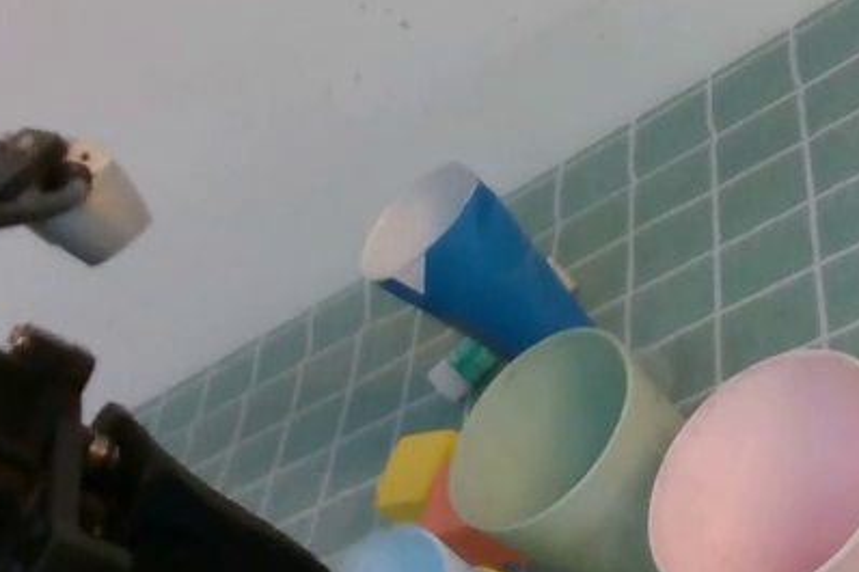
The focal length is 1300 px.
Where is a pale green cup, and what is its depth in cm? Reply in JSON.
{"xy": [566, 439], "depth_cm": 44.7}
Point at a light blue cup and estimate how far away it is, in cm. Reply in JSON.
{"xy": [445, 247], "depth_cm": 47.7}
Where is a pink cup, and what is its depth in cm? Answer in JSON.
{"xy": [810, 521], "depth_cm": 36.3}
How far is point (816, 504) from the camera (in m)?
0.362
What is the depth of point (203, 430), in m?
0.690
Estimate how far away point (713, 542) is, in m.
0.351
